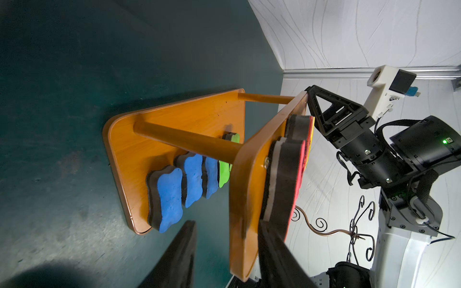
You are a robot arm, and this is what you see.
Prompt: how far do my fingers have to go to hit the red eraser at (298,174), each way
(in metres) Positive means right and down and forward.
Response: 0.043, -0.026, 0.017

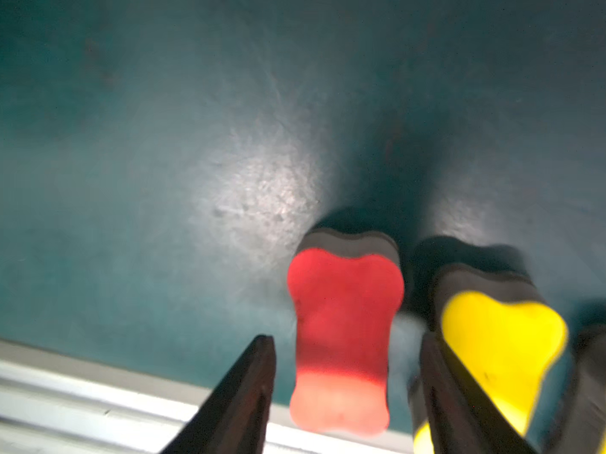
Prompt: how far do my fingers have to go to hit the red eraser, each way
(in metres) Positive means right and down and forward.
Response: -0.003, -0.005, 0.006

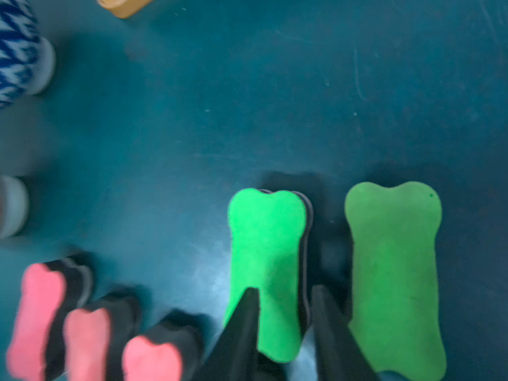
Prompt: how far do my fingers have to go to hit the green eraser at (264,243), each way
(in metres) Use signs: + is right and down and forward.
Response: -0.010, -0.020, 0.013

